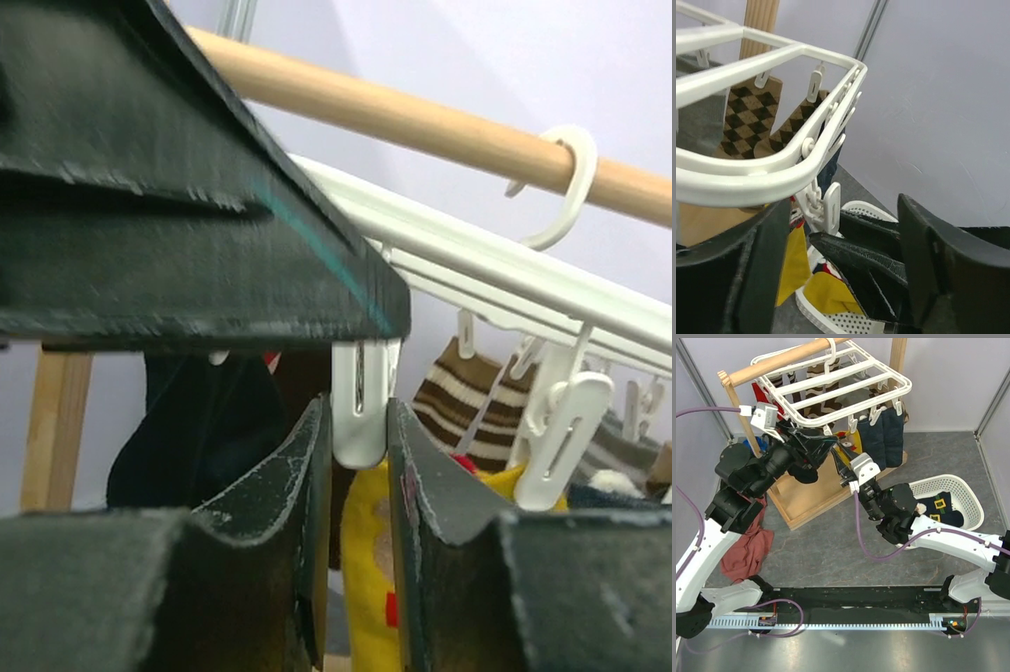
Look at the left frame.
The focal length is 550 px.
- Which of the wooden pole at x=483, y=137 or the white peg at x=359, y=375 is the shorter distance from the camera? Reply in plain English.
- Between the wooden pole at x=483, y=137 and the white peg at x=359, y=375, the one more in the foreground is the white peg.
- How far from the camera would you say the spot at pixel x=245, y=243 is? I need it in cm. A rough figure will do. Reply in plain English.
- The depth of the spot at pixel x=245, y=243 is 10 cm.
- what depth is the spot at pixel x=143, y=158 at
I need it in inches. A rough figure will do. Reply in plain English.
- From where the picture was taken, the spot at pixel x=143, y=158 is about 4 in away.
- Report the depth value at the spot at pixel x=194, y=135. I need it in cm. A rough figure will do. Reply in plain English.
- The spot at pixel x=194, y=135 is at a depth of 10 cm.
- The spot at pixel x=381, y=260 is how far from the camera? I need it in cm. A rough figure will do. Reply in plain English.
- Along the camera's viewing axis, the spot at pixel x=381, y=260 is 11 cm out.
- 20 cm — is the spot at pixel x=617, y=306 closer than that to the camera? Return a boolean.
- true
